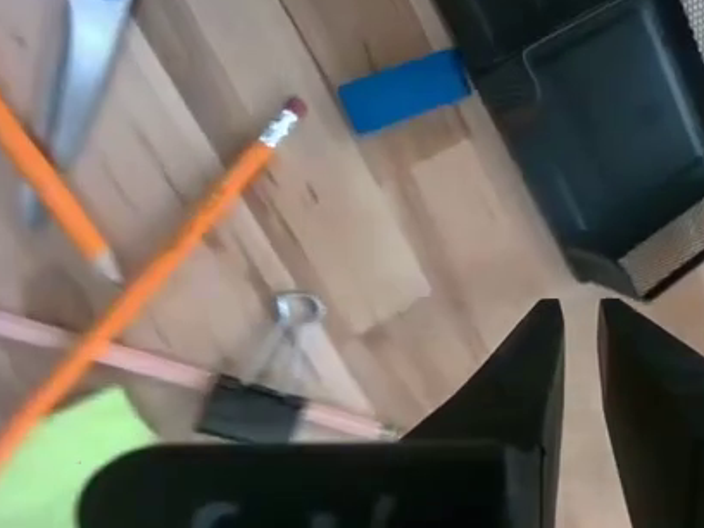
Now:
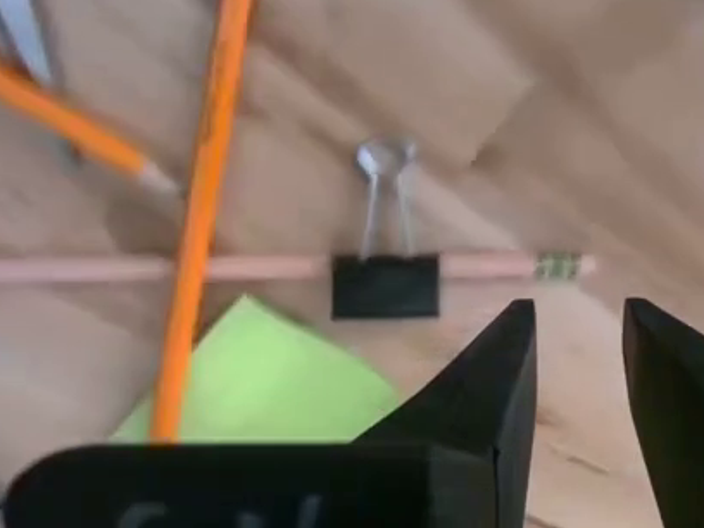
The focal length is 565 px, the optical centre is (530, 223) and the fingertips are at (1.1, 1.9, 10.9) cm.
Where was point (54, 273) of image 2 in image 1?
out of view
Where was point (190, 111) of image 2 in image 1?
[168, 226]
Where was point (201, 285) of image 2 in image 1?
[87, 364]
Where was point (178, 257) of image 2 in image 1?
[82, 334]
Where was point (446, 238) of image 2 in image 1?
[318, 390]
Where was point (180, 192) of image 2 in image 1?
[120, 282]
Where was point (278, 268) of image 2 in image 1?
[164, 370]
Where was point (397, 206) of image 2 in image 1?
[290, 351]
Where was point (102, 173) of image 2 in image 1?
[59, 242]
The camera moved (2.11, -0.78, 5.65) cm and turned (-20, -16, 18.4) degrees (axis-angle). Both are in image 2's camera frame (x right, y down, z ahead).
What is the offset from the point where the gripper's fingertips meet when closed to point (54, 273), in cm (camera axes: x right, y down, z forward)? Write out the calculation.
In image 1: out of view, so can't triangulate
Depth ≈ 15.7 cm
Right of the camera ≈ -13.4 cm
Down from the camera ≈ 1.4 cm
Offset = (right, down, depth) - fingertips = (-13.4, 1.4, 15.7) - (1.1, 1.9, 10.9) = (-14.5, -0.5, 4.8) cm
If I closed now, would that point be between the fingertips? no
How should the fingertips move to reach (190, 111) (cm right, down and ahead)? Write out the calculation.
In image 1: (168, 226)
Lens distortion: small
Without the rotation = (168, 226) rotated by (20, 16, -18.4) degrees = (341, 118)
Shift in x = 341 - 190 = 151 px
Pixels from centre = 341 - 530 = -189 px
Depth = (focal length · move right - pixels from centre · move ahead) / shift = (565 · 2.11 - (-189) · 5.65) / 151 = (1192.15 - (-1067.85)) / 151 = 2260 / 151 = 15.0 cm
Right of the camera = (x - centre x) · depth / focal length = (190 - 530) · 15.0 / 565 = -9.0 cm
Down from the camera = (y - centre y) · depth / focal length = (111 - 223) · 15.0 / 565 = -3.0 cm
Offset = (right, down, depth) - fingertips = (-9.0, -3.0, 15.0) - (1.1, 1.9, 10.9) = (-10.1, -4.9, 4.1) cm
If I closed now, would that point be between the fingertips? no
